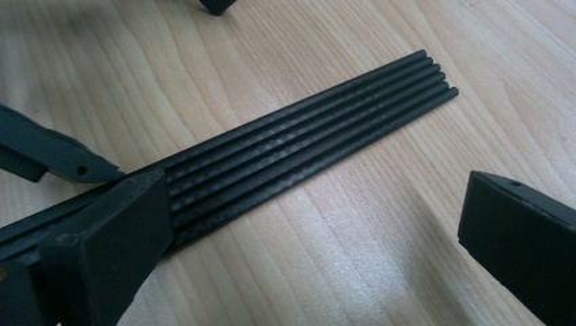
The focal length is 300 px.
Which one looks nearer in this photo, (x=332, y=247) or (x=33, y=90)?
(x=332, y=247)

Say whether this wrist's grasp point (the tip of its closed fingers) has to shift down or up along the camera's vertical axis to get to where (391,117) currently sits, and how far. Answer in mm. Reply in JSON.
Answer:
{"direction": "up", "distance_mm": 25}

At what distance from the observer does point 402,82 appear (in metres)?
0.127

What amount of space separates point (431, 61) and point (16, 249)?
17.2 cm

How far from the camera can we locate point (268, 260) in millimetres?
99

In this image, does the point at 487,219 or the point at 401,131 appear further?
the point at 401,131

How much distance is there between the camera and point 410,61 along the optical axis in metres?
0.133

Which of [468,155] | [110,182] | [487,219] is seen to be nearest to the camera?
[487,219]

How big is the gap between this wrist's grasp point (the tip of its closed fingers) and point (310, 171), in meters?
0.004

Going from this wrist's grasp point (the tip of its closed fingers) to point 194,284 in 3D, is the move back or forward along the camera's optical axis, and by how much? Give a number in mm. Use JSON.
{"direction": "back", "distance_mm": 17}

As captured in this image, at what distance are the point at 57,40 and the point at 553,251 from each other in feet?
0.640

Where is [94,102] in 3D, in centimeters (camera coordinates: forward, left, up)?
(12.4, 8.1, 2.5)

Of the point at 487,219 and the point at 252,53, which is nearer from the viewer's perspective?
the point at 487,219

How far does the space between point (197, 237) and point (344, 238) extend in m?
0.050

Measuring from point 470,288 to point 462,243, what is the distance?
0.078ft

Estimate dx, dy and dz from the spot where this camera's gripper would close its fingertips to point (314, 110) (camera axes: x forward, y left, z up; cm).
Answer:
(0.7, -0.2, 2.8)

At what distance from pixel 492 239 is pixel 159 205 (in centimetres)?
8.5

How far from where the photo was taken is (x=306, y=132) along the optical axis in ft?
0.378

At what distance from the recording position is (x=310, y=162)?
0.364ft

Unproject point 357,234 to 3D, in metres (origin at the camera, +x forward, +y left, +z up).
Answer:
(0.103, -0.025, -0.025)

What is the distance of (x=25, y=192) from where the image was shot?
0.348 ft

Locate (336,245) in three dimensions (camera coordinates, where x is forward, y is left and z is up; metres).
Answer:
(0.101, -0.017, -0.028)

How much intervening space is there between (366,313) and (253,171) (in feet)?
0.196

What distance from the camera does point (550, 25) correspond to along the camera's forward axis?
5.82 inches

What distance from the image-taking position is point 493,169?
0.115 meters

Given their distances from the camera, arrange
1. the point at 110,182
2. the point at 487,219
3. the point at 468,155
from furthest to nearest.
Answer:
the point at 468,155
the point at 110,182
the point at 487,219

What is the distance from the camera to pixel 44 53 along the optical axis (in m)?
0.134
